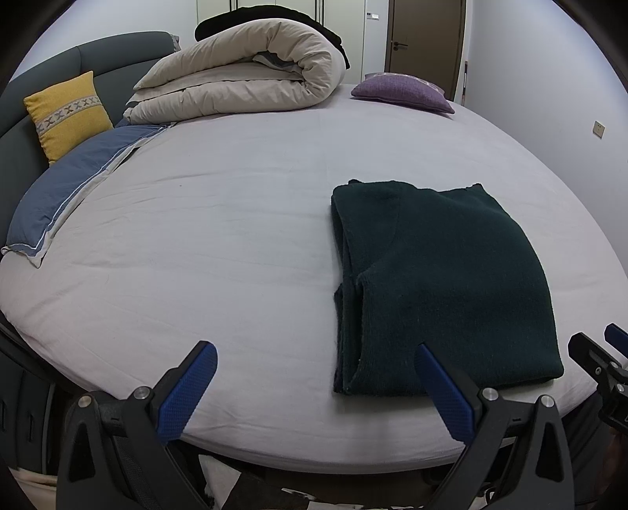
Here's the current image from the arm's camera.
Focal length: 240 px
> Find the distance between pixel 166,160 and the camera.
Approx. 50.3cm
> Can you tell how far pixel 269,186 is from the camera?
Approx. 36.7cm
> Which has the lower depth value, pixel 320,353 or pixel 227,306?
Pixel 320,353
> Tell me how far into the scene pixel 316,408 sits, measured from the camera.
Approx. 16.1cm
